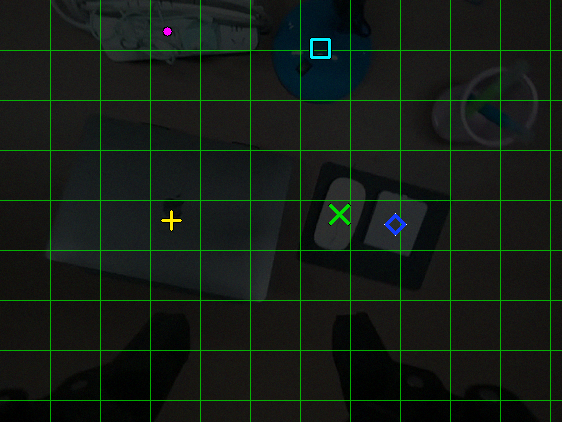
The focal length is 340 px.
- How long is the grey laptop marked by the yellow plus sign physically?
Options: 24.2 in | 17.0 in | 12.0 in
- 12.0 in
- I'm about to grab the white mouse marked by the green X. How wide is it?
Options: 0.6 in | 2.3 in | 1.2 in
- 2.3 in
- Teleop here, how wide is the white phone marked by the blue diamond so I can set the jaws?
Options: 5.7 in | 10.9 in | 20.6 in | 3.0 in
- 3.0 in
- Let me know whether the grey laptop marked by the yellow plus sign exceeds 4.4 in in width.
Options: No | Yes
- Yes
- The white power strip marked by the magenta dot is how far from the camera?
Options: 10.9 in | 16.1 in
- 16.1 in
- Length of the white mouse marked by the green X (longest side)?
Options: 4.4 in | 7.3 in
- 4.4 in
